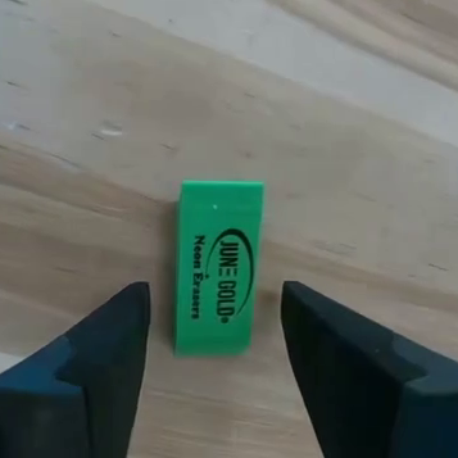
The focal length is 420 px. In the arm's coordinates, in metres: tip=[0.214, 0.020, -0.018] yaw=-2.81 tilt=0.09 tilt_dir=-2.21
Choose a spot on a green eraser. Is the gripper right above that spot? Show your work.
Green eraser: pixel (220, 264)
Going straight down, the gripper lands at: (220, 299)
Gap right in the image ~ -0.001 m
Gap up in the image ~ 0.012 m
Image right, in the arm's axes = (cos(yaw), sin(yaw)) = (cos(-2.81), sin(-2.81)) = (-0.946, -0.326)
Image up, in the arm's axes = (-sin(yaw), cos(yaw)) = (0.326, -0.946)
Move = gap right * image right + gap up * image up = -0.001 * (-0.946, -0.326) + 0.012 * (0.326, -0.946) = (0.005, -0.011) m
Goal = tip + move = (0.214, 0.020) + (0.005, -0.011) = (0.219, 0.009) m
Length of the move = sqrt(0.005**2 + (-0.011)**2) = 0.012 m
Lined up (within 0.02 m)? 0.012 < 0.02, so yes
